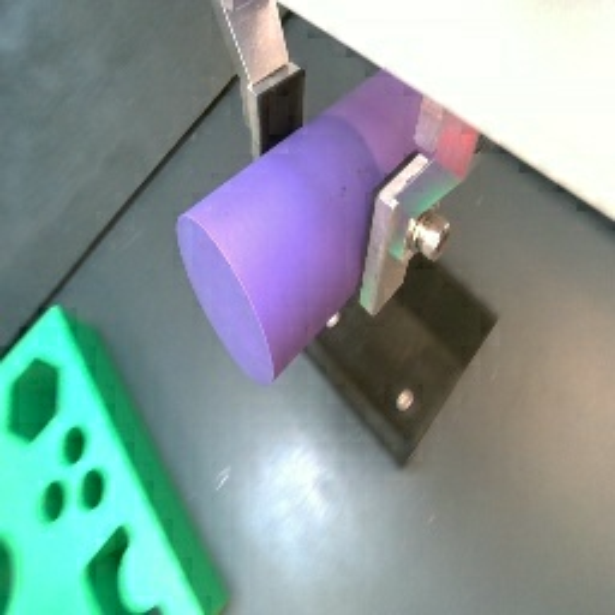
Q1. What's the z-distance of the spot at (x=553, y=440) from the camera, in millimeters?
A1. 270mm

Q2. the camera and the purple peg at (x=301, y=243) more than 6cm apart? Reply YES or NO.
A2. YES

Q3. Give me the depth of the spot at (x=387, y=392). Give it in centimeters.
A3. 29.3cm

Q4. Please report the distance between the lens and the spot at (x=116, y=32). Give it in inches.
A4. 14.0in

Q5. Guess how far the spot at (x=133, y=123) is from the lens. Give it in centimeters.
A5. 37.8cm

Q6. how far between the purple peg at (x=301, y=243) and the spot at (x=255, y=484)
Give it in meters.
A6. 0.218m

